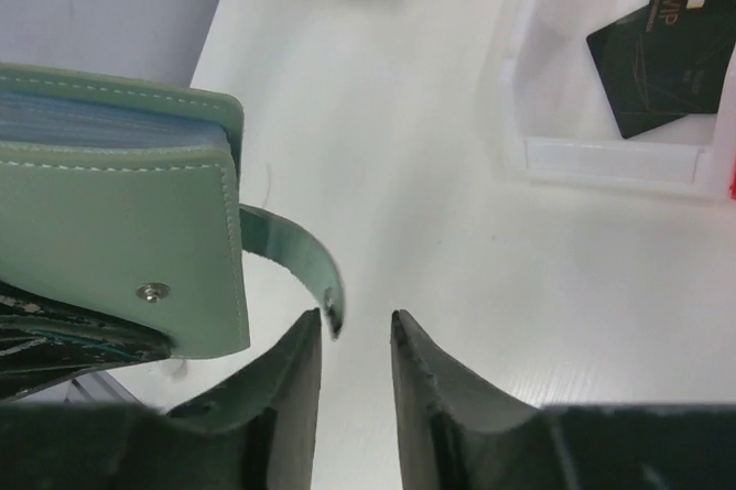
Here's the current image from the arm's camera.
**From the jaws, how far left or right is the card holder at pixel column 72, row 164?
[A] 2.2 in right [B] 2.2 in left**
[B]

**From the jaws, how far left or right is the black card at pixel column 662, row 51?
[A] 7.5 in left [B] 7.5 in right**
[B]

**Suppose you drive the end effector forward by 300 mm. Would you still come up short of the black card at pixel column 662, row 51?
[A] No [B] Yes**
[A]

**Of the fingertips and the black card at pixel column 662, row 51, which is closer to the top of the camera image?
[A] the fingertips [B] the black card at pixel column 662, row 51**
[B]

